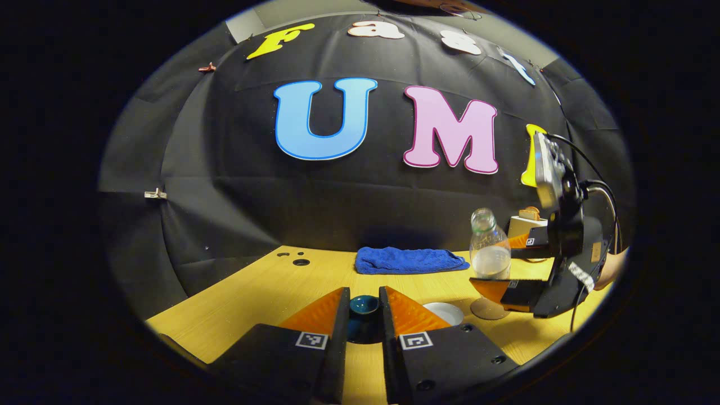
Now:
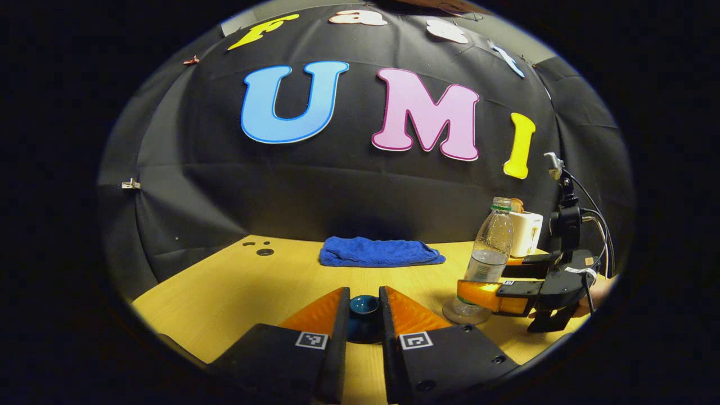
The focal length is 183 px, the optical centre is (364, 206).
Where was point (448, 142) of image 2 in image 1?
[471, 157]
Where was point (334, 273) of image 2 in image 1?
[370, 280]
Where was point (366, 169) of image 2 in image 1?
[398, 184]
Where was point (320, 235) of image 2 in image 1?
[353, 246]
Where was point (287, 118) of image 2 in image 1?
[323, 135]
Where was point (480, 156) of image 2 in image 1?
[500, 168]
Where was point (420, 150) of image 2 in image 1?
[446, 166]
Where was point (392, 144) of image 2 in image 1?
[422, 161]
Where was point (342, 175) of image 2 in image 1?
[376, 190]
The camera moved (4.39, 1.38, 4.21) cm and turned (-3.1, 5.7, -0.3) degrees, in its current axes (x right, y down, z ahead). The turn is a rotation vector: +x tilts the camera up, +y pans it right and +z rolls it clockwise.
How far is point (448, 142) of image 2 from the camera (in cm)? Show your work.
Match in image 1: (471, 157)
Lens distortion: too large to triangulate
Depth ≈ 48.5 cm
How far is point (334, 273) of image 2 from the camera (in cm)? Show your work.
Match in image 1: (370, 280)
Lens distortion: too large to triangulate
Depth ≈ 40.3 cm
